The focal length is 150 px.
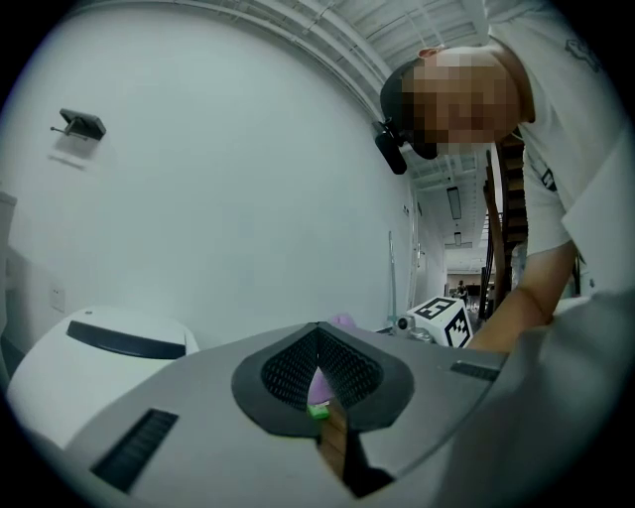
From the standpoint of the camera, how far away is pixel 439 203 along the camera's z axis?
2388mm

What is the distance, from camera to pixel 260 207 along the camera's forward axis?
1.913 feet

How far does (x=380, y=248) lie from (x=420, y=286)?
1266 mm

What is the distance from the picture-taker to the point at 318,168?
789 mm

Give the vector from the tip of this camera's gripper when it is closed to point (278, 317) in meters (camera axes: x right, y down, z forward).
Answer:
(-0.173, 0.234, 0.502)

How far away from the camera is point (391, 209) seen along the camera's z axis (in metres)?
1.36

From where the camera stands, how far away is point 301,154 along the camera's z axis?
71.6cm

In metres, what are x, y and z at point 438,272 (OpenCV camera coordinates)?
(2.858, 0.474, 2.936)

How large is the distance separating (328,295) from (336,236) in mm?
333

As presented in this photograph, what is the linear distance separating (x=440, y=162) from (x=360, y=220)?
187.9cm

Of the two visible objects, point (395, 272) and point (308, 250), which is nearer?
point (308, 250)

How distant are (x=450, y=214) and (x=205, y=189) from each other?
3940 millimetres

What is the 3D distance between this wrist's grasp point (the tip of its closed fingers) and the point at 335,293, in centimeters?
75.2

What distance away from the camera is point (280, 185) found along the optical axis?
0.64 metres

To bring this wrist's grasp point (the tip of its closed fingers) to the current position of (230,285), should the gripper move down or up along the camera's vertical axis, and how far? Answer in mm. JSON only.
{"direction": "down", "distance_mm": 68}

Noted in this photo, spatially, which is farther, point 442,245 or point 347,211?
point 442,245

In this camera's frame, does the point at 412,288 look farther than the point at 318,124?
Yes

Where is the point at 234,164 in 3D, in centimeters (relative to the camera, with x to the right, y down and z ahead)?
(-33.1, -35.8, 51.3)

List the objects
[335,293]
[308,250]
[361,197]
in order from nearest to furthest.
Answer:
[308,250] < [335,293] < [361,197]

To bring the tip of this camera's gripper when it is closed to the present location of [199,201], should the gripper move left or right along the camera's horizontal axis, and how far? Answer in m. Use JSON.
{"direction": "left", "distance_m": 0.421}

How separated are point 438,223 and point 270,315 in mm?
4198

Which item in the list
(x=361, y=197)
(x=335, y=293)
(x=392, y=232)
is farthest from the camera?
(x=392, y=232)

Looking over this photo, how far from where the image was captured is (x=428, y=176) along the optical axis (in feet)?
6.06

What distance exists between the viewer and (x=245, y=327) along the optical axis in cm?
52.2

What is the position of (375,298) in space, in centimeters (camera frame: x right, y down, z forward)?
(46.8, 36.4, 111.0)

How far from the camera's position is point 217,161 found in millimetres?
470

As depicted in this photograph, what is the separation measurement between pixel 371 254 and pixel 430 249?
6.757ft
